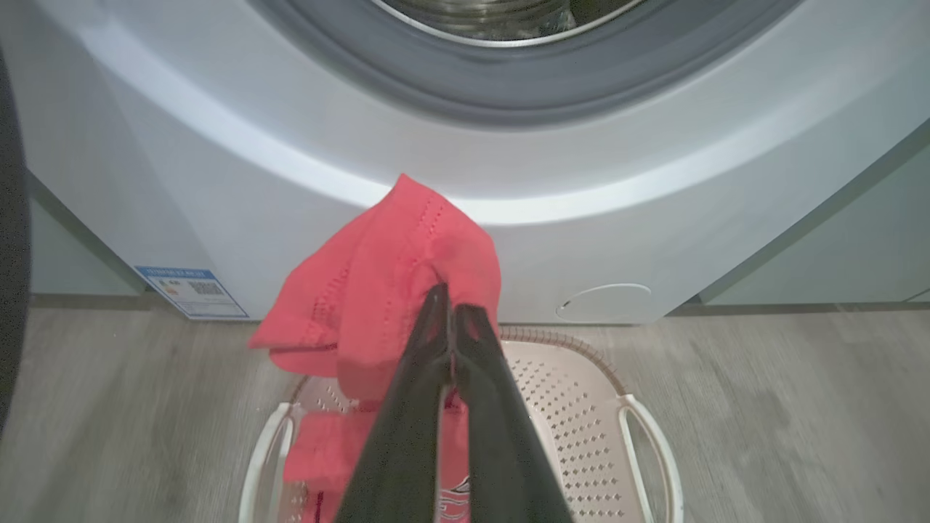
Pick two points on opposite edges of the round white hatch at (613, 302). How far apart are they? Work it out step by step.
Real span ≈ 11.3 cm
Edge pixels: (560, 305), (649, 301)
Apparent span = √((649 − 560)² + (305 − 301)²) = 89 px
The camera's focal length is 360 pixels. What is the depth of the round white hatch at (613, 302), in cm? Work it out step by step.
Depth = focal length × real span / apparent span = 360 × 11.3 / 89 = 45.7 cm
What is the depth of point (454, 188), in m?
0.28
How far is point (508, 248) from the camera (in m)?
0.32
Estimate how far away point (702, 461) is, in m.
0.44
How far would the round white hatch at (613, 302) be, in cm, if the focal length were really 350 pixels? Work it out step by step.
Depth = focal length × real span / apparent span = 350 × 11.3 / 89 = 44.4 cm
